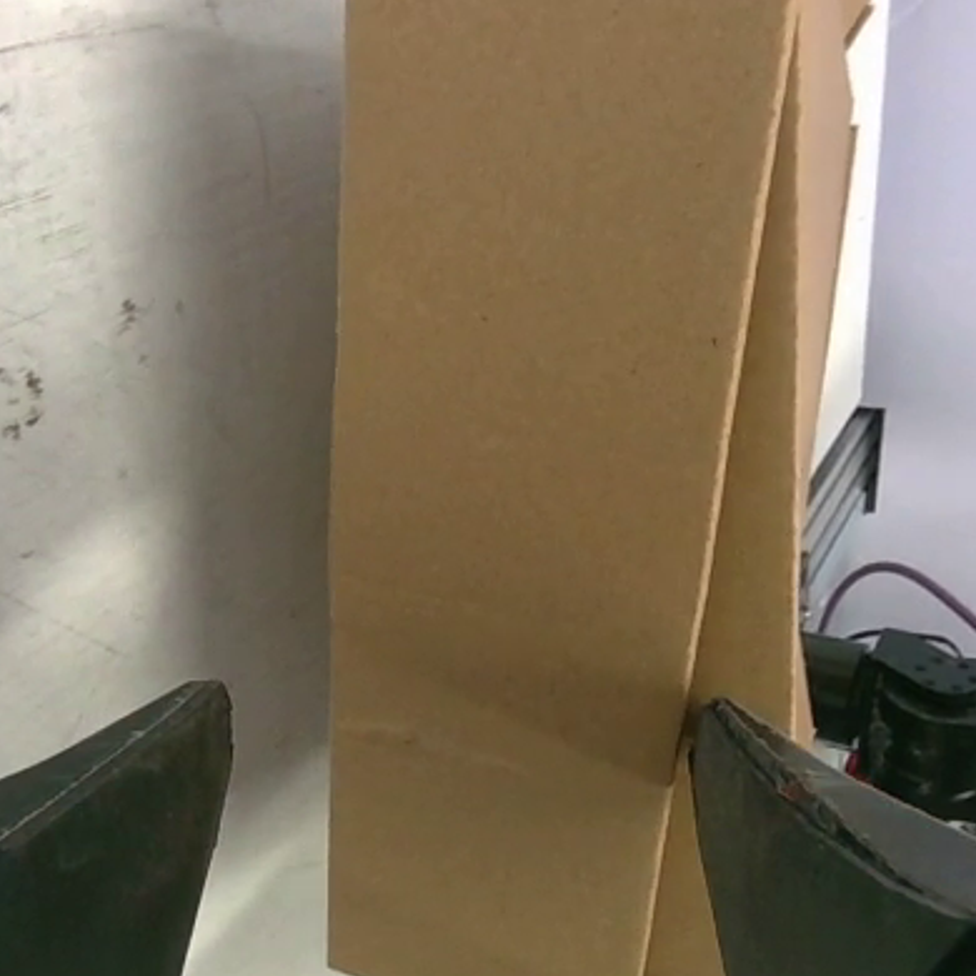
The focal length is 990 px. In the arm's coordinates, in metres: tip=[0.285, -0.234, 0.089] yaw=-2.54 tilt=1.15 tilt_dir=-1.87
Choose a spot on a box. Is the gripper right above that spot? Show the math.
Box: pixel (591, 193)
Where the gripper would land: (381, 694)
Offset right in the picture ~ 0.005 m
Offset up in the picture ~ 0.073 m
Picture right, in the arm's axes = (cos(yaw), sin(yaw)) = (cos(-2.54), sin(-2.54)) = (-0.824, -0.566)
Picture up, in the arm's axes = (-sin(yaw), cos(yaw)) = (0.566, -0.824)
Move = offset right * picture right + offset up * picture up = 0.005 * (-0.824, -0.566) + 0.073 * (0.566, -0.824) = (0.037, -0.063) m
New position = tip + move = (0.285, -0.234) + (0.037, -0.063) = (0.322, -0.297) m
Length of the move = sqrt(0.037**2 + (-0.063)**2) = 0.073 m
Lined up (within 0.02 m)? 0.073 >= 0.02, so no
